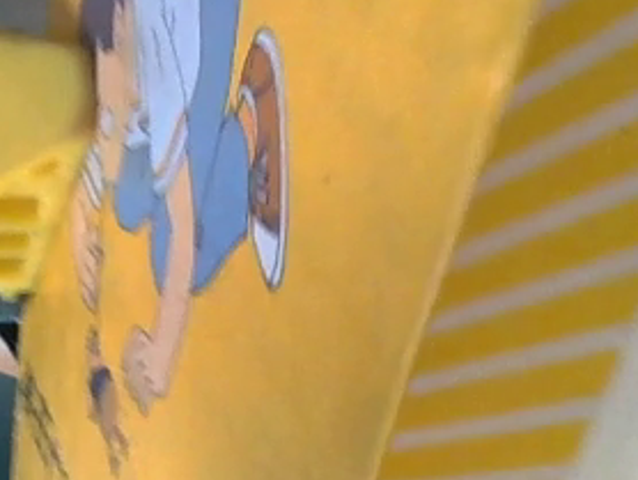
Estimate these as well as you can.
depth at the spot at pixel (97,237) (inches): 5.6
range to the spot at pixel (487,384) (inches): 2.5
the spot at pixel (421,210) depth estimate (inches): 2.5
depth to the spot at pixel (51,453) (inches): 6.9
